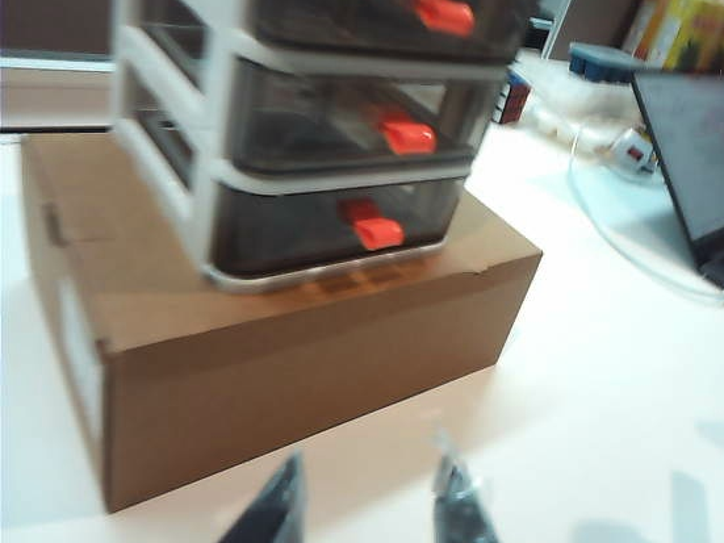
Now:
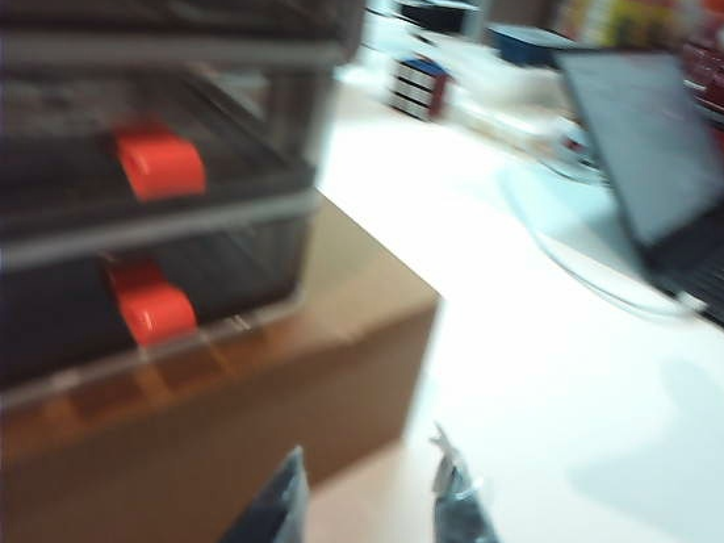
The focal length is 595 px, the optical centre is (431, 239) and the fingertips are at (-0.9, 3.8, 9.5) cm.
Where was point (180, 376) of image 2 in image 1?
[379, 278]
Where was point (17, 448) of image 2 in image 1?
[285, 305]
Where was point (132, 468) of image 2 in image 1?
[347, 332]
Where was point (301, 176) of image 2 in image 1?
[467, 154]
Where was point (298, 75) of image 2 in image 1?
[470, 86]
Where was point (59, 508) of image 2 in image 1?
[305, 349]
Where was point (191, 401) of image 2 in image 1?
[386, 292]
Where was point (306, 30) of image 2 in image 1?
[486, 58]
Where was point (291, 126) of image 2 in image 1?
[457, 120]
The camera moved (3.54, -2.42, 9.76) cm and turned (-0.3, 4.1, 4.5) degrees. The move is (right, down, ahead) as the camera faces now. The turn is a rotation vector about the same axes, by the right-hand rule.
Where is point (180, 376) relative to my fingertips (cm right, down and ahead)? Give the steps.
Match in image 1: (379, 278)
Lens distortion: small
Without the rotation = (379, 278) rotated by (0.3, -4.1, -4.5) degrees = (339, 281)
Parallax in x = 339 - 180 = 159 px
Pixels from centre = 339 - 431 = -92 px
Depth = (focal length * move right - pixels from centre * move ahead) / parallax = (595 * 3.54 - (-92) * 9.76) / 159 = (2106.3 - (-897.92)) / 159 = 3004.22 / 159 = 18.9 cm
Right of the camera = (x - centre x) * depth / focal length = (180 - 431) * 18.9 / 595 = -8.0 cm
Down from the camera = (y - centre y) * depth / focal length = (376 - 239) * 18.9 / 595 = 4.4 cm
Offset = (right, down, depth) - fingertips = (-8.0, 4.4, 18.9) - (-0.9, 3.8, 9.5) = (-7.1, 0.6, 9.4) cm
If I closed now, would that point be between the fingertips? no
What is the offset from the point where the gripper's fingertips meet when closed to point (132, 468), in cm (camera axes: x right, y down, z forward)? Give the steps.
Match in image 1: (347, 332)
Lens distortion: small
Without the rotation = (347, 332) rotated by (0.3, -4.1, -4.5) degrees = (311, 338)
Parallax in x = 311 - 132 = 179 px
Pixels from centre = 311 - 431 = -120 px
Depth = (focal length * move right - pixels from centre * move ahead) / parallax = (595 * 3.54 - (-120) * 9.76) / 179 = (2106.3 - (-1171.2)) / 179 = 3277.5 / 179 = 18.3 cm
Right of the camera = (x - centre x) * depth / focal length = (132 - 431) * 18.3 / 595 = -9.2 cm
Down from the camera = (y - centre y) * depth / focal length = (468 - 239) * 18.3 / 595 = 7.0 cm
Offset = (right, down, depth) - fingertips = (-9.2, 7.0, 18.3) - (-0.9, 3.8, 9.5) = (-8.3, 3.2, 8.8) cm
If I closed now, would that point be between the fingertips? no
